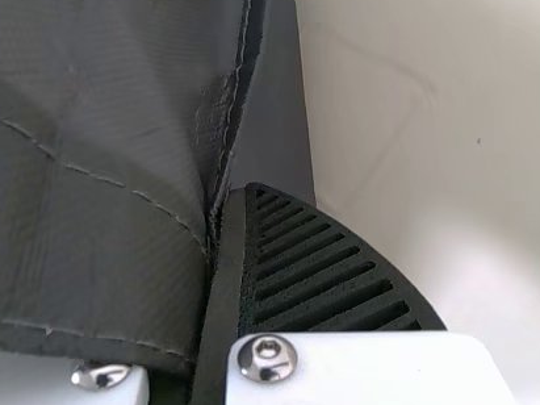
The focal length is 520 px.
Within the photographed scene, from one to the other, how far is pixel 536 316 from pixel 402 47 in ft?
0.296

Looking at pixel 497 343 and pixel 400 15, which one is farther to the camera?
pixel 400 15

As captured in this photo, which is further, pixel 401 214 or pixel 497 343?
pixel 401 214

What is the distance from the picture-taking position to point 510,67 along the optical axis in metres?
0.146

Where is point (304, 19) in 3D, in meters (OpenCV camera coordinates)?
(0.013, -0.072, 0.198)

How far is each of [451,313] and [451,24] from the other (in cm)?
8.7

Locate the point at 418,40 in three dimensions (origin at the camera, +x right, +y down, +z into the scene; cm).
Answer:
(4.8, -5.3, 16.5)

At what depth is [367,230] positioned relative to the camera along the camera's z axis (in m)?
0.166

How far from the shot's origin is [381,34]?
0.175 m

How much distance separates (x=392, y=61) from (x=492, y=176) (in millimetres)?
52

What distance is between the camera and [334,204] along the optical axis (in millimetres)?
175

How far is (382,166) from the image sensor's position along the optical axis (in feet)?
0.544

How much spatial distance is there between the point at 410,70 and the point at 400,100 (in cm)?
1.0

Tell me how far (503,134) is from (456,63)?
0.090ft

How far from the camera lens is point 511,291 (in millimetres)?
136

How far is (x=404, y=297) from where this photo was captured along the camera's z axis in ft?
0.277

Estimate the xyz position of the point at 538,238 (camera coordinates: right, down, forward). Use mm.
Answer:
(69, 9, 135)

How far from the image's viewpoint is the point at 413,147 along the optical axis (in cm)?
16.0

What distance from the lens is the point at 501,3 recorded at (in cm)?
15.0
